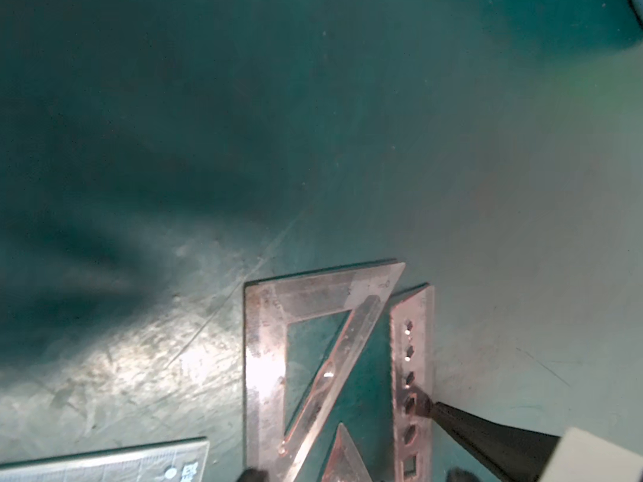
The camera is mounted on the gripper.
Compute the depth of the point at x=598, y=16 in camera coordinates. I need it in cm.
It's about 19.8 centimetres away.

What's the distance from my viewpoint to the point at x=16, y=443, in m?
Roughly 0.111 metres.

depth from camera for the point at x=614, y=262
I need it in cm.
28.6 centimetres.

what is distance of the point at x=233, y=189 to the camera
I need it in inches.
4.9 inches from the camera.

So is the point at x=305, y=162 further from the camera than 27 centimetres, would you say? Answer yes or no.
No.

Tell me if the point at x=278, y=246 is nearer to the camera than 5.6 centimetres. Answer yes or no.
No.

